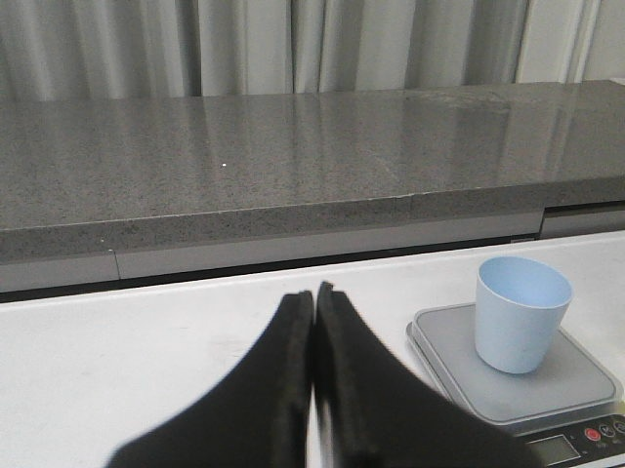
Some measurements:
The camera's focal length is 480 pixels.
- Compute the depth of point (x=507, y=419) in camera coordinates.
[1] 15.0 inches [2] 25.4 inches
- 1
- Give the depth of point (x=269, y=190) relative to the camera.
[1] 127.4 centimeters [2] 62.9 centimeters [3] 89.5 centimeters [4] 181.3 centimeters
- 2
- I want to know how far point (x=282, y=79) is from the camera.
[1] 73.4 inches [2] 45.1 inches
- 2
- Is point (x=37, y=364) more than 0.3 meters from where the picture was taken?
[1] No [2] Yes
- 2
